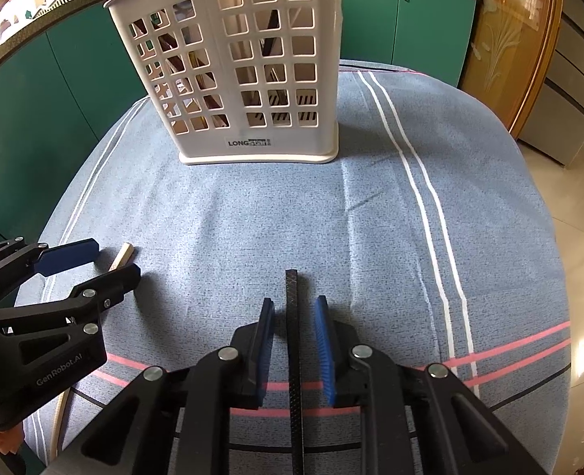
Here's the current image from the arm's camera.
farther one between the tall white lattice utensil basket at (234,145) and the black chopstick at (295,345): tall white lattice utensil basket
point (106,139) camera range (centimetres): 25
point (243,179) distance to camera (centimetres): 18
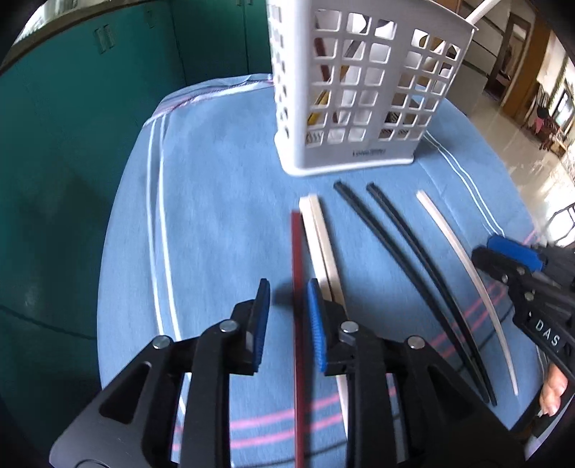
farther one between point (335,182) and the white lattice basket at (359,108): point (335,182)
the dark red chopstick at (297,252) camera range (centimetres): 15
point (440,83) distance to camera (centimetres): 11
